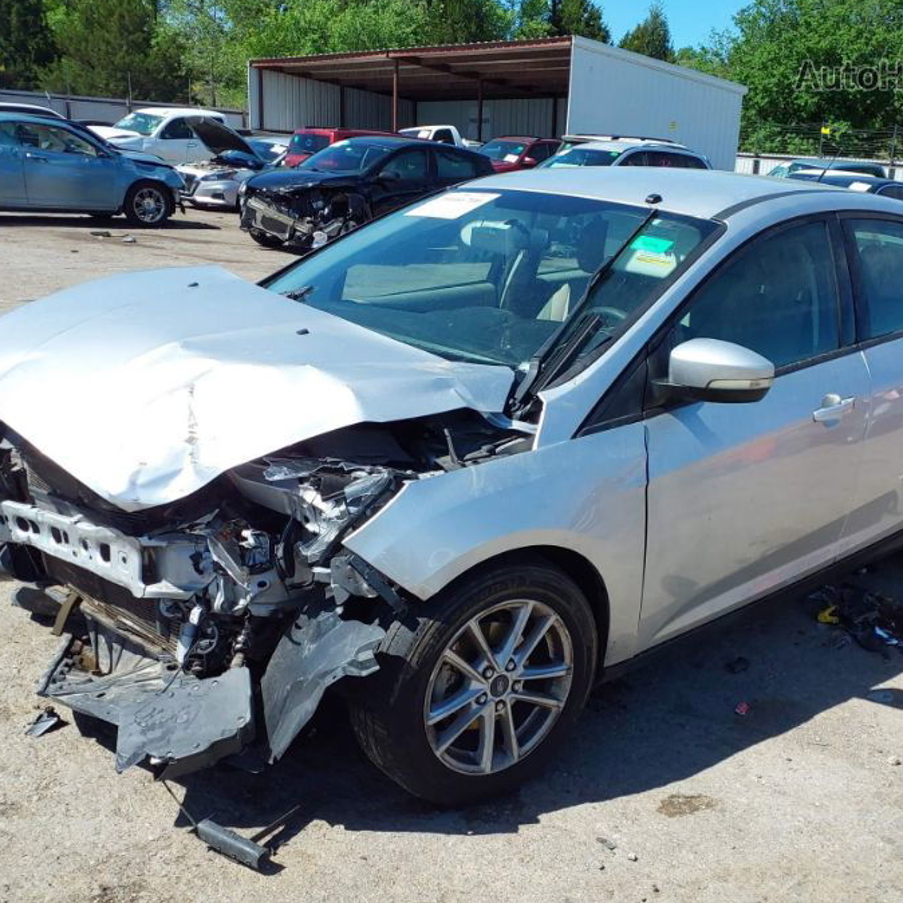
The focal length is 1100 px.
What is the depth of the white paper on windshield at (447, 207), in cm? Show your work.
Opposite edges: (406, 214), (499, 193)
True size ≈ 39.9 cm
Apparent size = √((499 - 406)² + (214 - 193)²) = 95 px
Depth = focal length · true size / apparent size = 1100 · 39.9 / 95 = 462.0 cm
